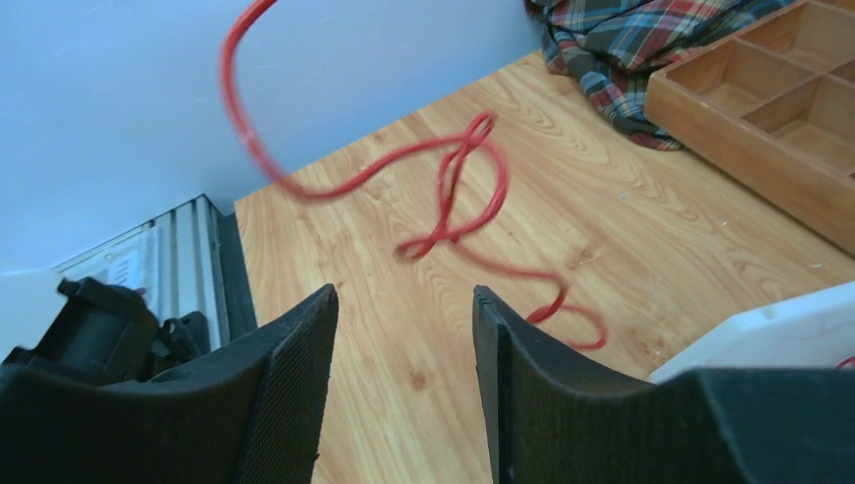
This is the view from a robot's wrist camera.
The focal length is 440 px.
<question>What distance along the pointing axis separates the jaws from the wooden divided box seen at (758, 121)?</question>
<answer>0.23 metres</answer>
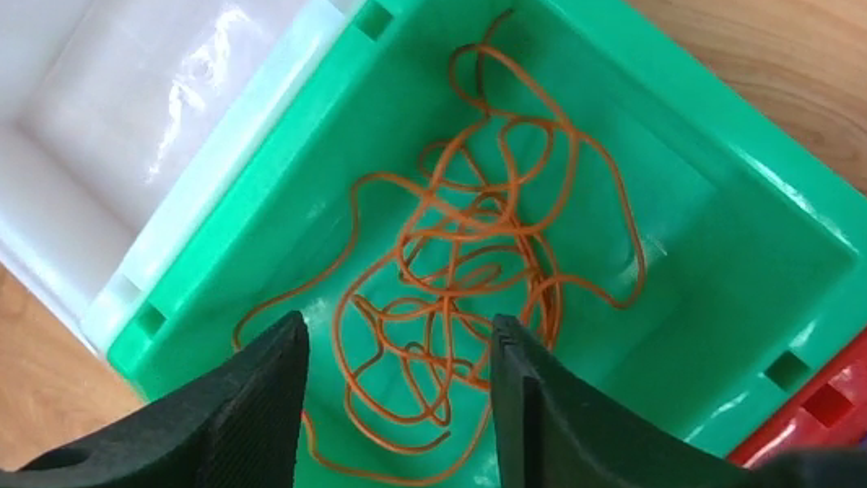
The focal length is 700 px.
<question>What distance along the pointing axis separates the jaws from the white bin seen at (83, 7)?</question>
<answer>0.14 metres</answer>
